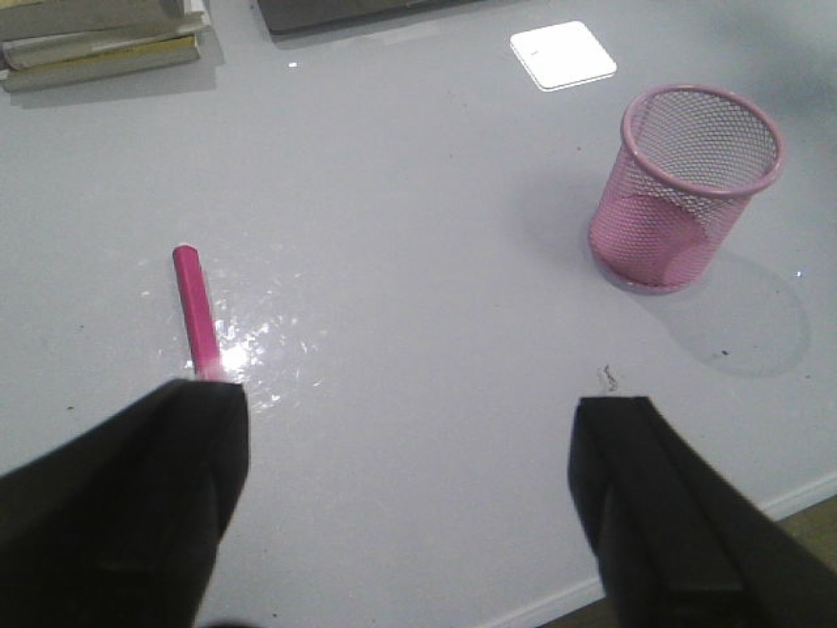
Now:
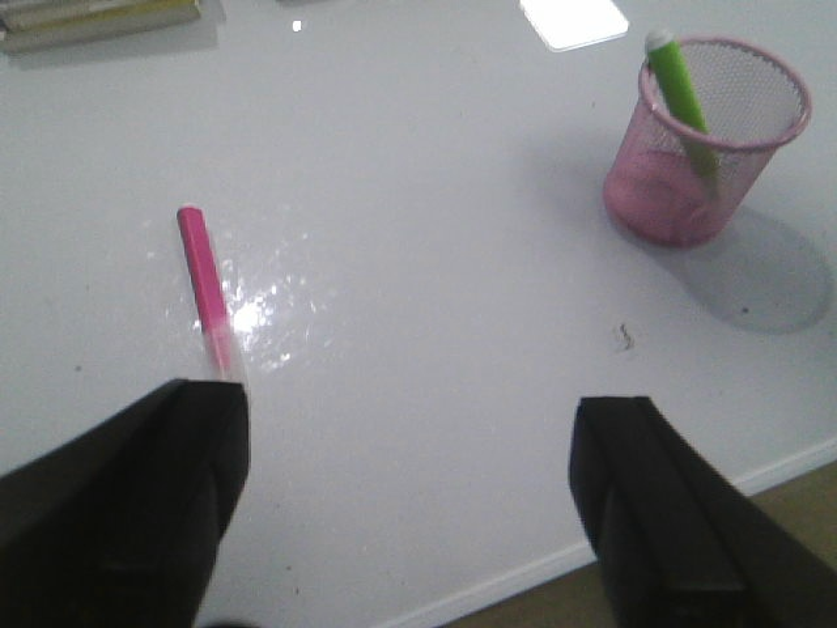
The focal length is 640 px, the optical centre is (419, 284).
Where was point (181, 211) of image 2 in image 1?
[176, 250]
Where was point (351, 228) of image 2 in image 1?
[342, 268]
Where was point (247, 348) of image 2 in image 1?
hidden
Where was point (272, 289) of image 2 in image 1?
[264, 329]
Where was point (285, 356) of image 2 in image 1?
[275, 396]
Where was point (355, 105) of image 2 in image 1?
[347, 146]
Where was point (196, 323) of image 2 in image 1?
[189, 363]
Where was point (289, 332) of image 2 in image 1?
[280, 372]
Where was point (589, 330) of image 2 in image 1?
[574, 371]
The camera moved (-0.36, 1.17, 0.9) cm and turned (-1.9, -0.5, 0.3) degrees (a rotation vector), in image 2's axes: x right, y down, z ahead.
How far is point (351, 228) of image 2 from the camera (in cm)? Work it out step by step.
Same point in image 1: (342, 268)
Lens distortion: small
Corrected for the turn = (342, 268) rotated by (1.9, 0.5, -0.3) degrees = (347, 247)
Disparity in y = 247 - 228 = 19 px
Pixels from centre = 247 - 284 = -37 px
Depth = (focal length · move down - pixels from centre · move ahead) / disparity = (640 · 1.17 - (-37) · 0.9) / 19 = (748.8 - (-33.3)) / 19 = 782.1 / 19 = 41.2 cm
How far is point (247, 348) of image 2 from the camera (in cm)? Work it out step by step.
Same point in image 1: hidden, so can't triangulate
Estimated depth ≈ 37.4 cm
